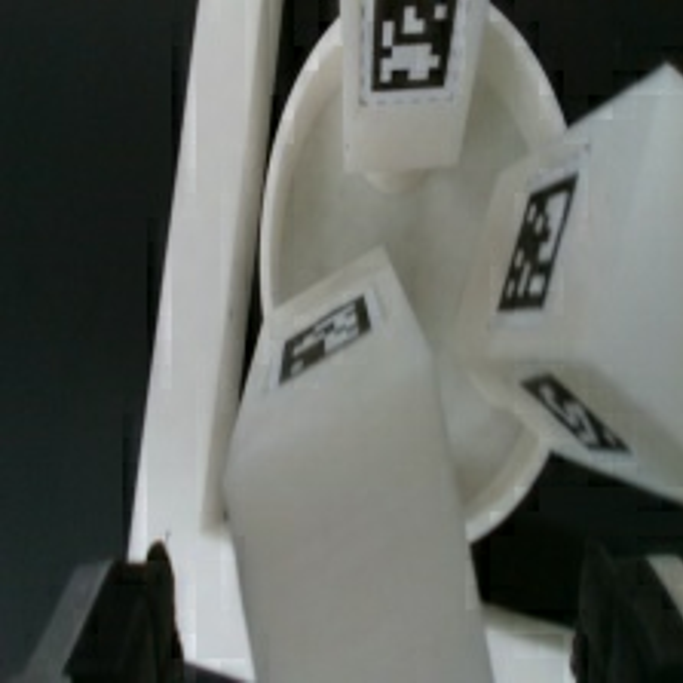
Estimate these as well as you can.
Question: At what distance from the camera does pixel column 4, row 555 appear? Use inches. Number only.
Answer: 6.8

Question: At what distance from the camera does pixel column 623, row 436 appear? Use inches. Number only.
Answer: 3.8

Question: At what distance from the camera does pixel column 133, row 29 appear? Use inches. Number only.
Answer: 7.3

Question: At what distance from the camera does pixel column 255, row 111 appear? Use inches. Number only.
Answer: 6.1

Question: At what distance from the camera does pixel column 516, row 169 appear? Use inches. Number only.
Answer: 5.4

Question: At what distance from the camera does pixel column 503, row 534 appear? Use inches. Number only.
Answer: 6.6

